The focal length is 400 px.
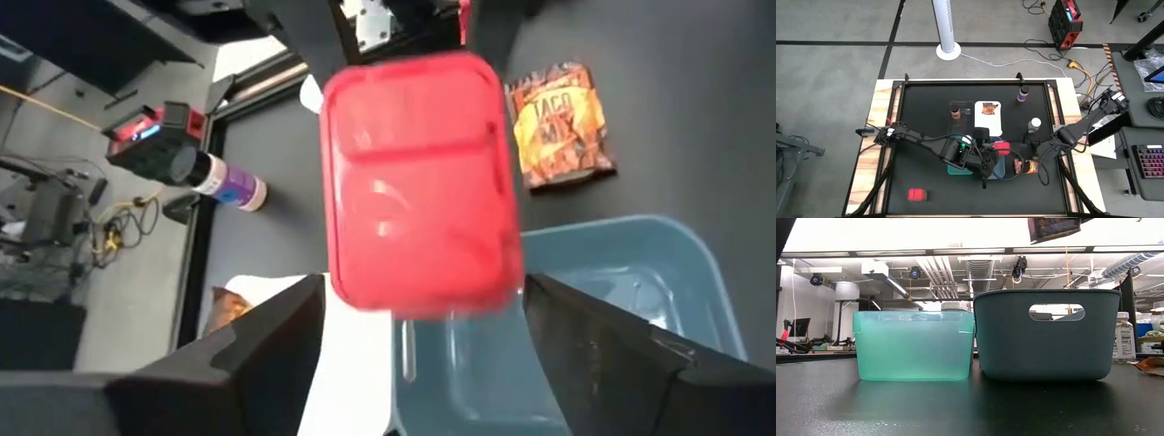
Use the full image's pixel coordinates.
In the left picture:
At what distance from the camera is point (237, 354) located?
63 mm

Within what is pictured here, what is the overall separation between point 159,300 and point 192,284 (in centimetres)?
176.9

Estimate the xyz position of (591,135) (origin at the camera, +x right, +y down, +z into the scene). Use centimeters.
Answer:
(17.2, -7.0, 33.4)

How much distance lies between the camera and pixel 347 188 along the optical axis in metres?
0.101

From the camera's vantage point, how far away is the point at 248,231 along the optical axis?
53.7 centimetres

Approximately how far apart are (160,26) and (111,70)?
1.554 feet

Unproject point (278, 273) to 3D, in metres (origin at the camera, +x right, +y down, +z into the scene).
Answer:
(-0.135, 0.068, 0.486)

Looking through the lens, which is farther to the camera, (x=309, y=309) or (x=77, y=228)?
(x=77, y=228)

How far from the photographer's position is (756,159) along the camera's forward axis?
284mm

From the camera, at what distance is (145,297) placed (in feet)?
6.891

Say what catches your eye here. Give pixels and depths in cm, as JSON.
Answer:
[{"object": "lid", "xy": [421, 180], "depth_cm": 9.9}]

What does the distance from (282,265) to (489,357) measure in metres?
0.270

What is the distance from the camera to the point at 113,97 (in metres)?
3.042

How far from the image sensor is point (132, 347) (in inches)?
79.88

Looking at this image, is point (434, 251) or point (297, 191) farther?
point (297, 191)

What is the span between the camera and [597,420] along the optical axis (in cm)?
7.5

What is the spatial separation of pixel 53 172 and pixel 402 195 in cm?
382.2

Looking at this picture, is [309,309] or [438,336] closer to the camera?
[309,309]
